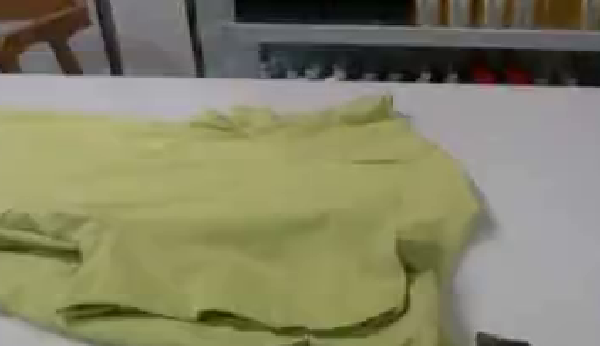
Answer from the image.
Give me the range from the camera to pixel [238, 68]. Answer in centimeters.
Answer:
150.1 cm, roughly.
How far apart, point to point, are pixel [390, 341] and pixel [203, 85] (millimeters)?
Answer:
Best guess: 481 mm.
